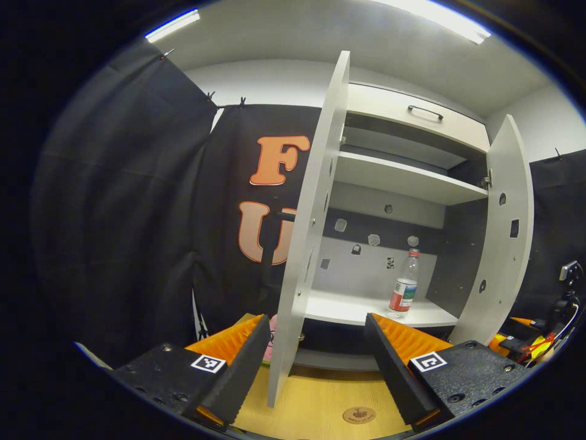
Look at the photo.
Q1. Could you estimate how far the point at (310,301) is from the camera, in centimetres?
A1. 50.4 centimetres from the camera.

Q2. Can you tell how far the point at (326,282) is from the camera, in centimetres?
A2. 69.9 centimetres or so.

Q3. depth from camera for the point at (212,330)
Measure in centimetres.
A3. 92.2 centimetres, roughly.

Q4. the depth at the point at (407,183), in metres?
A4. Estimated at 0.509 metres.

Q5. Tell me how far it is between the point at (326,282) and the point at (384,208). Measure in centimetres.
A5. Around 38.8 centimetres.

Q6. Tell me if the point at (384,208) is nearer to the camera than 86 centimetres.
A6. Yes

